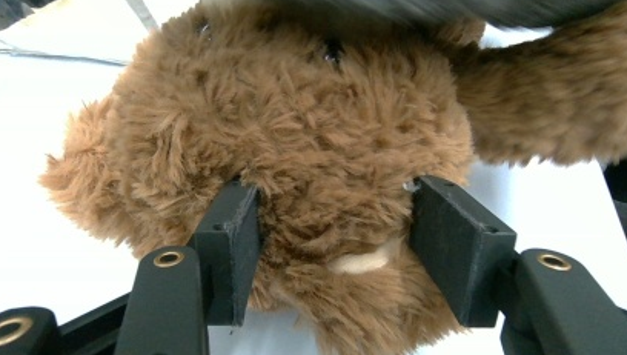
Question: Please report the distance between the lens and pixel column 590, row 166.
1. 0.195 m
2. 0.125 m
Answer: 1

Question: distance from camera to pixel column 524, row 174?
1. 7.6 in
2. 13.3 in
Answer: 1

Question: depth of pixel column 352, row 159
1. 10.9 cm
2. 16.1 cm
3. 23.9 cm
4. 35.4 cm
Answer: 1

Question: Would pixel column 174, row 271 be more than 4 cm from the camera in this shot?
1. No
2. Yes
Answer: 2

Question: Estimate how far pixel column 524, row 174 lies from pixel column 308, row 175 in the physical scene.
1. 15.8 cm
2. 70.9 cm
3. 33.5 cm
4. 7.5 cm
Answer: 1

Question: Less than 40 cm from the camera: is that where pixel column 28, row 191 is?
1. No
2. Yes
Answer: 2

